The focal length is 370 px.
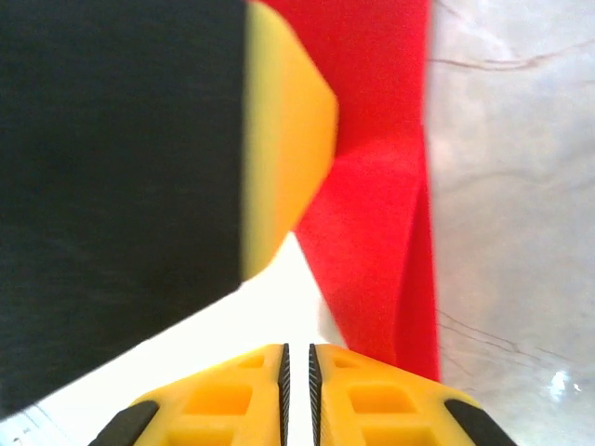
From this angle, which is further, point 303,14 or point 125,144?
point 303,14

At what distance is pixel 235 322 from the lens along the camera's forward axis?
118 mm

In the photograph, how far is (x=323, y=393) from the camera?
0.066m

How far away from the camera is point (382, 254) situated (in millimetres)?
82

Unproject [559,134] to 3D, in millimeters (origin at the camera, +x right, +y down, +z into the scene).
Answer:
(45, -15, 61)

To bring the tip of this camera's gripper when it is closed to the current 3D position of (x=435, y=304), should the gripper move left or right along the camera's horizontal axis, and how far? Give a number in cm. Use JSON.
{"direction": "right", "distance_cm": 3.0}

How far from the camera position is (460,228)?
0.074 meters

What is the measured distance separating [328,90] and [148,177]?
39mm

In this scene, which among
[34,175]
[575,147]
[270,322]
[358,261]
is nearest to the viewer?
[34,175]

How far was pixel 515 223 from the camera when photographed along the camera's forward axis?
6.8cm

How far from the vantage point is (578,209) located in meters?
0.063

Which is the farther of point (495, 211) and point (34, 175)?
point (495, 211)

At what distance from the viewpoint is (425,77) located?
0.068m

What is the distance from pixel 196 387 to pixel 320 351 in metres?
0.028

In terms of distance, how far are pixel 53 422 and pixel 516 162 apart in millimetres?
310

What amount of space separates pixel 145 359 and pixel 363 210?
4.89 inches

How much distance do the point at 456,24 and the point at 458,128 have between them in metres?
0.018

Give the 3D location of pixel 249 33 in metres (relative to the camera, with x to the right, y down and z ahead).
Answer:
(-0.005, -0.021, 0.040)

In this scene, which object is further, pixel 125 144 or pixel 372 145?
pixel 372 145

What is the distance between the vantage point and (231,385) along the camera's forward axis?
69 mm

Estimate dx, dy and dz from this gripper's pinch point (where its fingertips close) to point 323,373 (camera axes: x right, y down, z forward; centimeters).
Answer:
(0.4, -0.5, -2.0)

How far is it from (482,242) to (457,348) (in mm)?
26

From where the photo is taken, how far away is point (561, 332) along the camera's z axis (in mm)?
70

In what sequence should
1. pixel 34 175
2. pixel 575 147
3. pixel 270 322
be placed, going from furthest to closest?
pixel 270 322 → pixel 575 147 → pixel 34 175

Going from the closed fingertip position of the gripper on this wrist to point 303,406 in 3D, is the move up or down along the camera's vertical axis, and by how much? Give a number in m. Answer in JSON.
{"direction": "down", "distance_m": 0.022}

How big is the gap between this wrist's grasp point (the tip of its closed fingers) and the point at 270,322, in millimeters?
20

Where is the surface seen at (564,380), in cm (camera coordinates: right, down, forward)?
(5.5, 3.1, 7.3)
